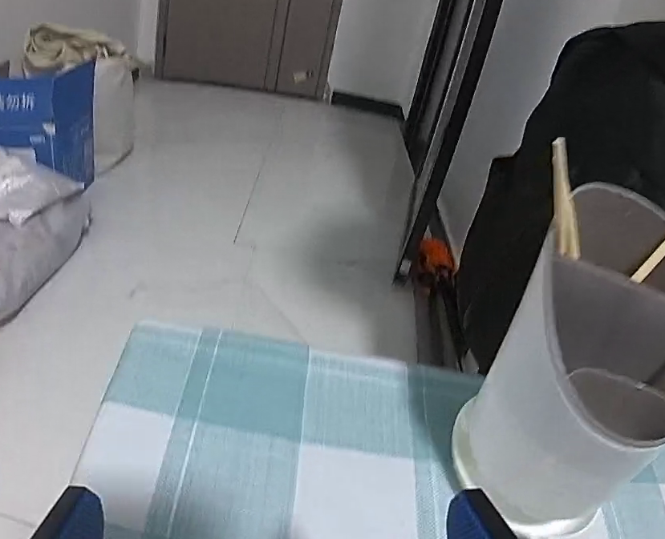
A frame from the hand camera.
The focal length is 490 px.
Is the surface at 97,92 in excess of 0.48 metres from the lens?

Yes.

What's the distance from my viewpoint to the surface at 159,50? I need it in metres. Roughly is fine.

Around 2.2 metres.

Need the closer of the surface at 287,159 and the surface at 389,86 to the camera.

The surface at 287,159.

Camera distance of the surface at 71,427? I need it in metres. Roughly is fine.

Around 0.7 metres.

